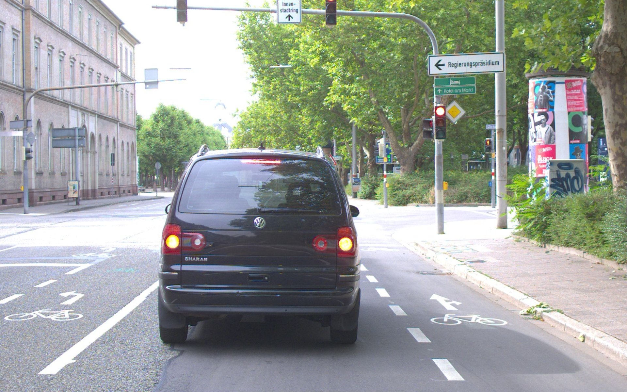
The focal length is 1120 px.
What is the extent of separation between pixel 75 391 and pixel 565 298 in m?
7.05

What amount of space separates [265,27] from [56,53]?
15.5 m

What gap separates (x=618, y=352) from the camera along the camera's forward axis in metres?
9.42

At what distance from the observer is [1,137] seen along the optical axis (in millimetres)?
50535

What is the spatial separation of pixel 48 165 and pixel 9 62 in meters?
8.06

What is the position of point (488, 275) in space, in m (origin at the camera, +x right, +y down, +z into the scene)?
(2.59, 1.22, 16.38)

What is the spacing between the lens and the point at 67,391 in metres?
7.74

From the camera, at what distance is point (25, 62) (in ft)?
184

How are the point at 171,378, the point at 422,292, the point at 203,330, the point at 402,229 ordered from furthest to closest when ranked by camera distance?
1. the point at 402,229
2. the point at 422,292
3. the point at 203,330
4. the point at 171,378

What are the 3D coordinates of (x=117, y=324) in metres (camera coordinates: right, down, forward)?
(-1.93, 1.31, 11.14)

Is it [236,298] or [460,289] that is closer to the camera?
[236,298]

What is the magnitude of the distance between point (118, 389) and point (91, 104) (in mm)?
63989

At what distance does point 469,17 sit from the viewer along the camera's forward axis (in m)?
46.2

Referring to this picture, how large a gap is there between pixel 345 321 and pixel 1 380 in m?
2.86

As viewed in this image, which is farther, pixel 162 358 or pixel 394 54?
pixel 394 54

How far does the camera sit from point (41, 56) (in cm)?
5717

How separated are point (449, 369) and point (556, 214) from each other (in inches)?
488

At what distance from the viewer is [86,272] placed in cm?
1716

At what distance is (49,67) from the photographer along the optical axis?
196 feet

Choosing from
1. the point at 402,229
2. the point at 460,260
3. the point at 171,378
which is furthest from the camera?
the point at 402,229

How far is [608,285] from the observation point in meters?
14.3

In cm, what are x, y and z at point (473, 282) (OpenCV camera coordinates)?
(237, 132, 1637)

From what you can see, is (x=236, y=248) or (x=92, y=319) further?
(x=92, y=319)
